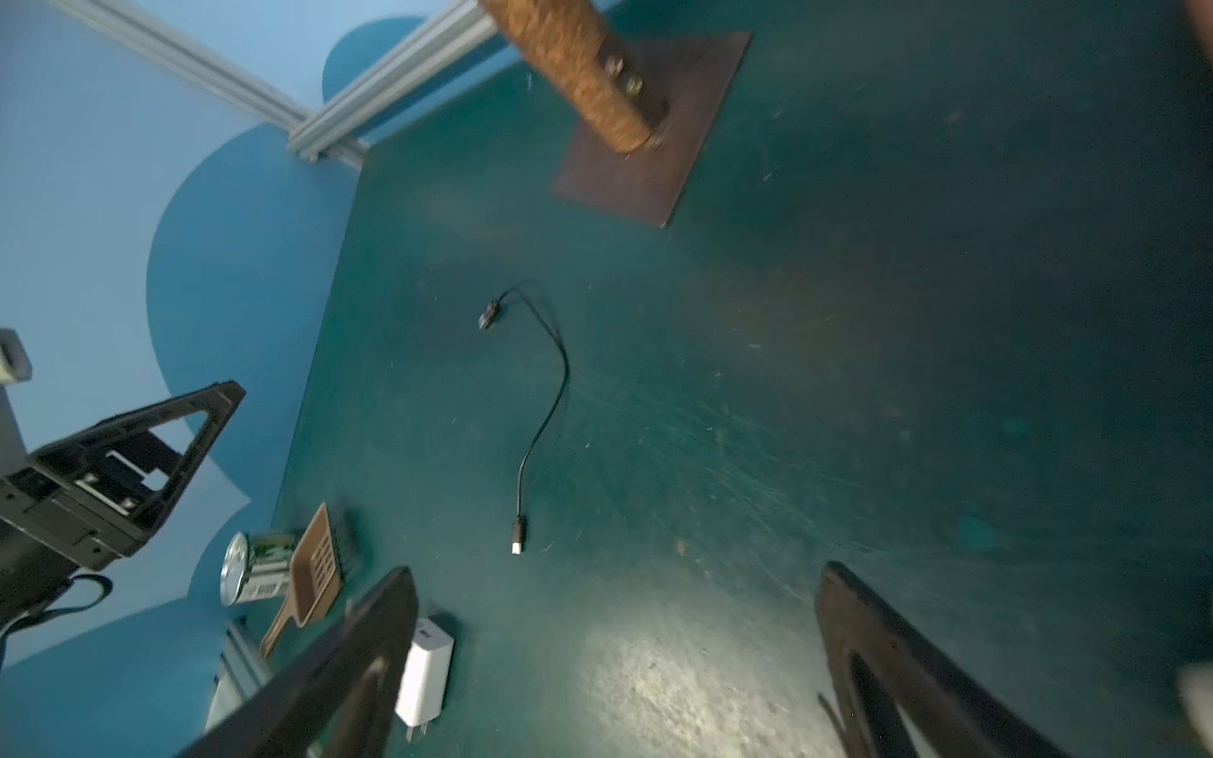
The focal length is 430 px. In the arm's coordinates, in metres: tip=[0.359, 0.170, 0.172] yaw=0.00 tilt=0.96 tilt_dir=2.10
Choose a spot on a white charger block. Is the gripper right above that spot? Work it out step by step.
White charger block: pixel (423, 683)
Spot straight below the gripper: (800, 549)
Gap right in the picture ≈ -0.282 m
Gap up in the picture ≈ -0.103 m
Picture right, in the arm's axes = (cos(yaw), sin(yaw)) = (cos(0.00), sin(0.00)) = (1.000, 0.000)
Picture up, in the arm's axes = (-sin(yaw), cos(yaw)) = (0.000, 1.000)
Move = gap right · picture right + gap up · picture up = -0.282 · (1.000, 0.000) + (-0.103) · (0.000, 1.000) = (-0.282, -0.103) m
Target = tip + move = (0.359, 0.170) + (-0.282, -0.103) = (0.077, 0.067) m
Length of the move = √((-0.282)² + (-0.103)²) = 0.300 m
Lined up (within 0.02 m)? 0.300 ≥ 0.02, so no
